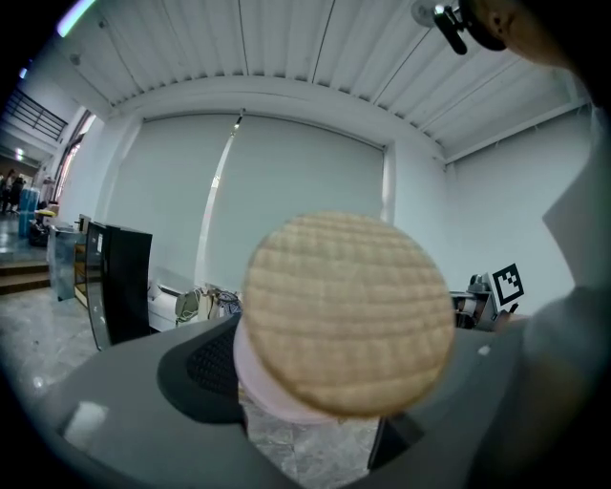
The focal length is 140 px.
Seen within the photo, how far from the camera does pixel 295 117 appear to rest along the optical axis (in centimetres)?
131.1

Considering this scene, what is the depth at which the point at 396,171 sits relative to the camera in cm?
126.4

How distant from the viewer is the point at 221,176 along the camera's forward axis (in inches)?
48.67

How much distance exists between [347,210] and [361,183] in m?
0.356

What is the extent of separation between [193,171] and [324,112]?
59.03 inches

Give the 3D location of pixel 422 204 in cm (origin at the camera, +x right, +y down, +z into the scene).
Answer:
(127.7, -42.2, 130.5)

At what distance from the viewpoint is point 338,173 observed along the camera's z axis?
4.545 feet

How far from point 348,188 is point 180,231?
68.89 inches

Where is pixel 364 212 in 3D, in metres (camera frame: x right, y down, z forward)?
(0.601, -0.319, 1.415)

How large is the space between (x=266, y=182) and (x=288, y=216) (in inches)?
15.48

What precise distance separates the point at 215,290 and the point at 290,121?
1.919m

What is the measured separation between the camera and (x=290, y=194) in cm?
132.3

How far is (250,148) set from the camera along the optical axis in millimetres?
1274

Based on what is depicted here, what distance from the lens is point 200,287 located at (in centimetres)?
120.8

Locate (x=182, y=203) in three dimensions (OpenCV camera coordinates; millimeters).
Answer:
(-1238, -395, 1161)

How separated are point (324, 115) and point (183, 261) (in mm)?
2083

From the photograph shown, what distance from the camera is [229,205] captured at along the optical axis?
125.0 cm

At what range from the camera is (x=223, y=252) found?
124.1 cm
